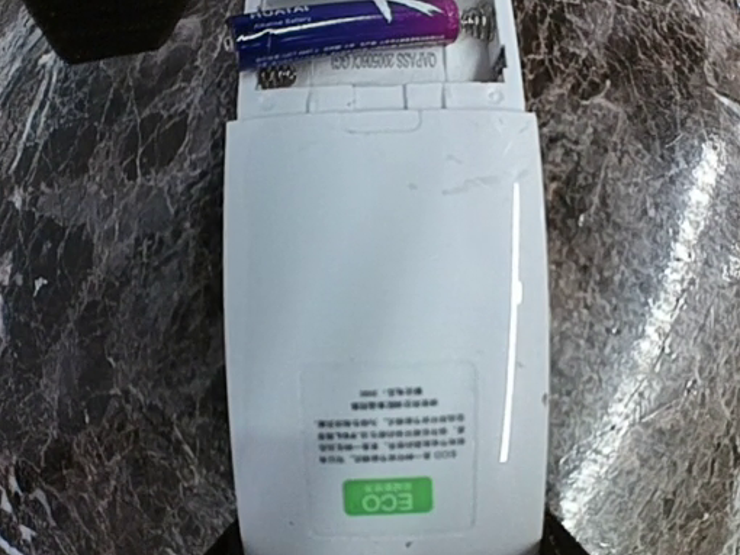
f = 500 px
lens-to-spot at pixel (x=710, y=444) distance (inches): 3
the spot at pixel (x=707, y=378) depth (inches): 4
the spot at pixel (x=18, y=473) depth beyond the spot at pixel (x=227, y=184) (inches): 1
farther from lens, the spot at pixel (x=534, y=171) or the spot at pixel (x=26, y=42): spot at pixel (x=26, y=42)
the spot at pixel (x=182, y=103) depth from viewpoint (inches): 4
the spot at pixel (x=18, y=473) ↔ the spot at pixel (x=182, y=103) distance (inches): 4
